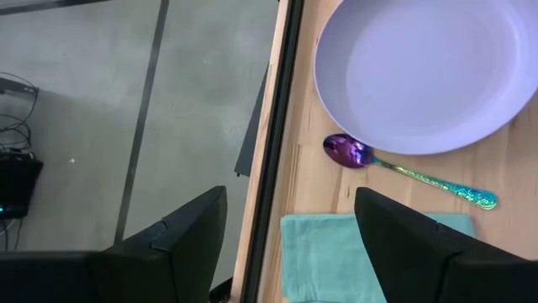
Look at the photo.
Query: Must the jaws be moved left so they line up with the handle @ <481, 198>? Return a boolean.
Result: false
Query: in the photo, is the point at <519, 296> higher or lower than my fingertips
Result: lower
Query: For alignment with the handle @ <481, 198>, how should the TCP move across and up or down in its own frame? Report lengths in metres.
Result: 0.231 to the right, 0.098 down
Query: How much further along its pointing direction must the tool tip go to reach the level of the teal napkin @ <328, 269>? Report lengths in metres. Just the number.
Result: 0.190
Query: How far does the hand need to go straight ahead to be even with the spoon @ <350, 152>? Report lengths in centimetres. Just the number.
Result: 23.7
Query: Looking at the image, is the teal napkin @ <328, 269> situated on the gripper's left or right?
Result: right
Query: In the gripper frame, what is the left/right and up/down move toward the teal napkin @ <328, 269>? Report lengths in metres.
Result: 0.066 to the right, 0.213 down
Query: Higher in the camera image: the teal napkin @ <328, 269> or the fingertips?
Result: the fingertips
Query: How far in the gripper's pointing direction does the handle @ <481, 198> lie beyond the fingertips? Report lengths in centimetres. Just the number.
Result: 17.8
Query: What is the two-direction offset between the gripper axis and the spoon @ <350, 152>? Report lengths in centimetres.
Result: 9.2 to the right, 6.4 down
